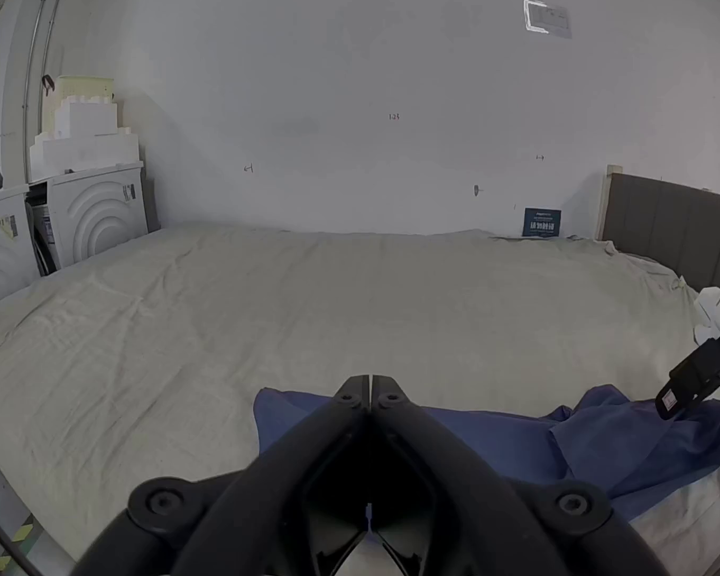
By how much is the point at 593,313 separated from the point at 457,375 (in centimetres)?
36.6

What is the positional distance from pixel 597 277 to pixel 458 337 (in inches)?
19.79

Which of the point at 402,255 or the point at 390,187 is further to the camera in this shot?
the point at 390,187

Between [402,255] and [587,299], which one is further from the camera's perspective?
[402,255]

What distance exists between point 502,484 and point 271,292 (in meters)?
0.645

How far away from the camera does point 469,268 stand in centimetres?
77.1

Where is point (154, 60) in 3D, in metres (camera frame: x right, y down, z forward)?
(-1.117, -1.143, 1.011)

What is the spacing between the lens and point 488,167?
1.041 m

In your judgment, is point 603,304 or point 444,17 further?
point 444,17

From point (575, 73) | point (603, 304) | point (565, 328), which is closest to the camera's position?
point (565, 328)

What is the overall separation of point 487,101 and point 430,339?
98.2 centimetres

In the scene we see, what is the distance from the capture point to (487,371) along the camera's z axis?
41.7cm

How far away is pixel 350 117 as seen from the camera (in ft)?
3.428

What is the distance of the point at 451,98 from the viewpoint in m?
0.951

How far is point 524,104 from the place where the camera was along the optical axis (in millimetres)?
905

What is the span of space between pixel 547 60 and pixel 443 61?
0.449m

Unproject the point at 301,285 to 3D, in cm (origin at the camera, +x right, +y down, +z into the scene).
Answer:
(-13.6, -0.4, 68.4)

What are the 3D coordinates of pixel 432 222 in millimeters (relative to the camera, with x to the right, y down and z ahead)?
(293, -262, 1168)

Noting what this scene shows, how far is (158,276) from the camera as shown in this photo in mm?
711

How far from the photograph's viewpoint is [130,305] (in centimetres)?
56.3

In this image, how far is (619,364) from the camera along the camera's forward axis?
37.0 centimetres

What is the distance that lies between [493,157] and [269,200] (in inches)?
37.77

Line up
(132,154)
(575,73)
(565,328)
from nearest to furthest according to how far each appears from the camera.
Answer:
(565,328), (575,73), (132,154)
